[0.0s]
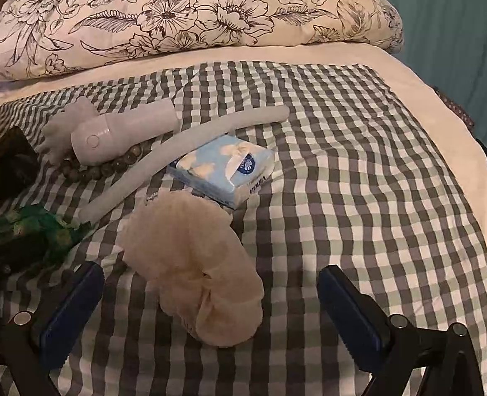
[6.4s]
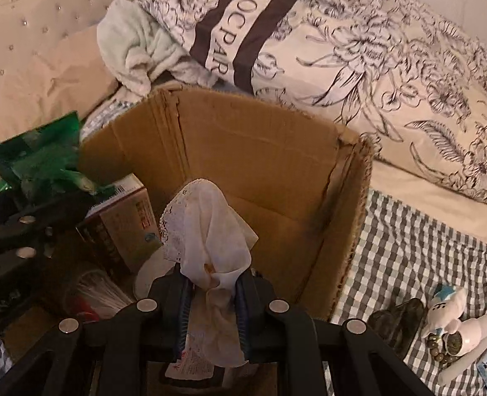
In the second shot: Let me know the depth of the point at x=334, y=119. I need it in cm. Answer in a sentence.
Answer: Looking through the camera, the point at x=334, y=119 is about 37.6 cm away.
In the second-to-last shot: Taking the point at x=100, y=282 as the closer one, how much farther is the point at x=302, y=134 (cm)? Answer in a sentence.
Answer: From the viewpoint, the point at x=302, y=134 is farther than the point at x=100, y=282 by approximately 13.1 cm.
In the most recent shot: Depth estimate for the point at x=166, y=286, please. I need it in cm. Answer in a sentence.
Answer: The depth of the point at x=166, y=286 is 8.9 cm.
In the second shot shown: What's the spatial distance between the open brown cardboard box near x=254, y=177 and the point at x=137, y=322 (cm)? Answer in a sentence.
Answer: The distance separating the open brown cardboard box near x=254, y=177 and the point at x=137, y=322 is roughly 24.1 cm.
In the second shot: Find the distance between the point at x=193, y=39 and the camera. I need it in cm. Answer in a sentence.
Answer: The camera sees the point at x=193, y=39 at a depth of 39.8 cm.
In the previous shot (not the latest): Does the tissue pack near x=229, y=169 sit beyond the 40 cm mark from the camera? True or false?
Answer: False.
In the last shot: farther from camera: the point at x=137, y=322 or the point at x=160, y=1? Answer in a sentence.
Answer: For the point at x=137, y=322 versus the point at x=160, y=1, the deeper object is the point at x=160, y=1.
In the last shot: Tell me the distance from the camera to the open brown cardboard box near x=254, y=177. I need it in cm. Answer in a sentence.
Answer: The range from the camera to the open brown cardboard box near x=254, y=177 is 29.5 cm.
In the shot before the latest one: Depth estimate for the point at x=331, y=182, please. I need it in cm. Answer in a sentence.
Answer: The depth at the point at x=331, y=182 is 18.9 cm.
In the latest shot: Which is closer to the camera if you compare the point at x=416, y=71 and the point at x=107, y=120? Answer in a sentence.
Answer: The nearer to the camera, of the point at x=416, y=71 and the point at x=107, y=120, is the point at x=416, y=71.
